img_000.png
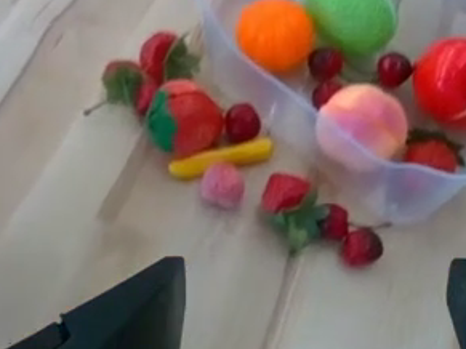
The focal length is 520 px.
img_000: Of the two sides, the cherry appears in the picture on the right.
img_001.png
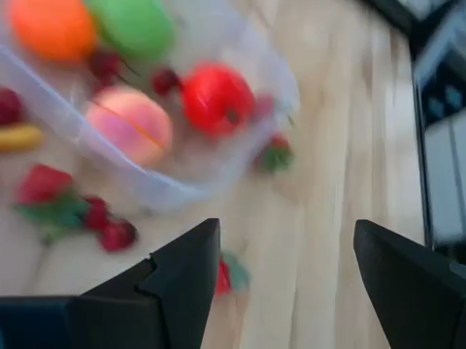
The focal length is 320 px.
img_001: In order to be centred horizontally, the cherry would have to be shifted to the right.
